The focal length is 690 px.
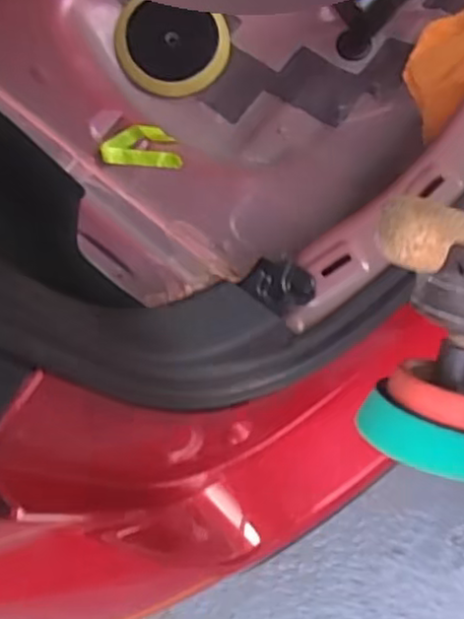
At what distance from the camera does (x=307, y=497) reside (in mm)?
580

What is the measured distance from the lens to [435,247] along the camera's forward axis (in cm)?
32.0

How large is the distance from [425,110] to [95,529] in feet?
1.953

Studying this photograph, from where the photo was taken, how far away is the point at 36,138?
0.854 metres

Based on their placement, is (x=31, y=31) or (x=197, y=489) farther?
(x=31, y=31)

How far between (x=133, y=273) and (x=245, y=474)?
30.3 centimetres

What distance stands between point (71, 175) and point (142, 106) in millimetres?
130

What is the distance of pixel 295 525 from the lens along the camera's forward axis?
1.867 feet

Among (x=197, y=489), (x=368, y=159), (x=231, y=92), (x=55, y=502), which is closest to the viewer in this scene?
(x=55, y=502)

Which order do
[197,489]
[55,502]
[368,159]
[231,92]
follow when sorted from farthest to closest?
[231,92] > [368,159] > [197,489] > [55,502]

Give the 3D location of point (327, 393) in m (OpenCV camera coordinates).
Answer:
(0.086, 0.073, 0.607)

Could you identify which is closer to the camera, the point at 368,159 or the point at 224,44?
the point at 368,159

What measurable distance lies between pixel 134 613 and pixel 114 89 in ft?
2.012

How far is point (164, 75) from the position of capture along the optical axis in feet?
3.054

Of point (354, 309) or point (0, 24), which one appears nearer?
point (354, 309)

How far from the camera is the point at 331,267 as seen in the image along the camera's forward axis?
1.966 feet

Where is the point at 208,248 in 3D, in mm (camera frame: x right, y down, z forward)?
(-25, -72, 807)

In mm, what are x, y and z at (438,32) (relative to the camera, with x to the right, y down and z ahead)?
(262, -352, 827)

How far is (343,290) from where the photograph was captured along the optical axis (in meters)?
0.595

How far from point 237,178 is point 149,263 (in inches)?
6.13

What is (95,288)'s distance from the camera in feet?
2.480

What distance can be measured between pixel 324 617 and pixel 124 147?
0.856 m

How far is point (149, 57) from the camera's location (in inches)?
36.60
